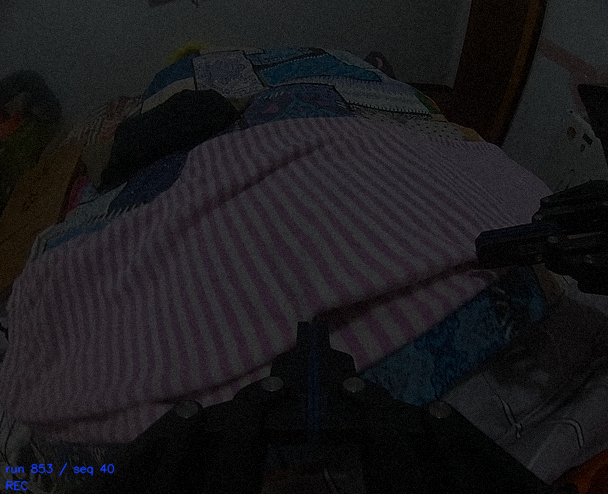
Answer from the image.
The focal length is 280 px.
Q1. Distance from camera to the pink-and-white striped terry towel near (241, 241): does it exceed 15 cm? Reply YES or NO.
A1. YES

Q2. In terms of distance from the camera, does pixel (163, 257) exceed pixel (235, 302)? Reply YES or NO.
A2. YES

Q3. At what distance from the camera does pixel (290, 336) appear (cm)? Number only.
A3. 14.7

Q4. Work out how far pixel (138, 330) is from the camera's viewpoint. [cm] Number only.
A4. 16.6

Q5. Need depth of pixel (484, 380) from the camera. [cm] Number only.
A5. 15.7

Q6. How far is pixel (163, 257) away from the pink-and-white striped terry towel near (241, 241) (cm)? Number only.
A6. 7.2

